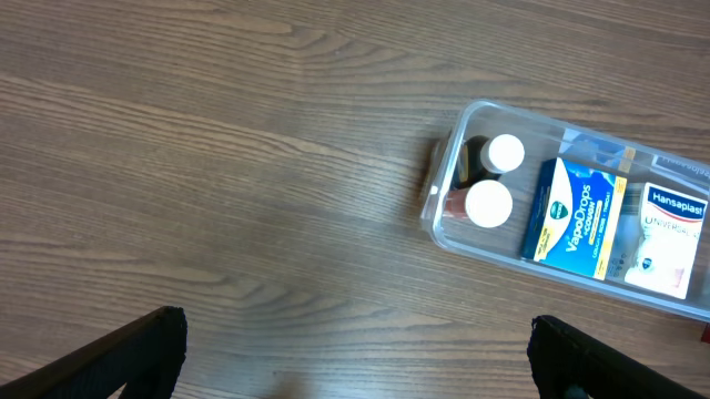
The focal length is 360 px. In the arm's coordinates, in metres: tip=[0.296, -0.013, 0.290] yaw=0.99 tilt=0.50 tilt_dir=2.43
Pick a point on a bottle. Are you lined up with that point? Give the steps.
Bottle: pixel (492, 156)
Where the gripper would land: (335, 242)
Offset right in the image: about 0.121 m
Offset up in the image: about 0.077 m
Image right, in the arm's axes = (cos(yaw), sin(yaw)) = (cos(0.99), sin(0.99)) = (0.549, 0.836)
Image up, in the arm's axes = (-sin(yaw), cos(yaw)) = (-0.836, 0.549)
Move = offset right * image right + offset up * image up = 0.121 * (0.549, 0.836) + 0.077 * (-0.836, 0.549) = (0.002, 0.143) m
Goal = tip + move = (0.296, -0.013) + (0.002, 0.143) = (0.298, 0.130) m
Distance to move = sqrt(0.002^2 + 0.143^2) = 0.143 m
Lined up (within 0.02 m)? 0.143 >= 0.02, so no
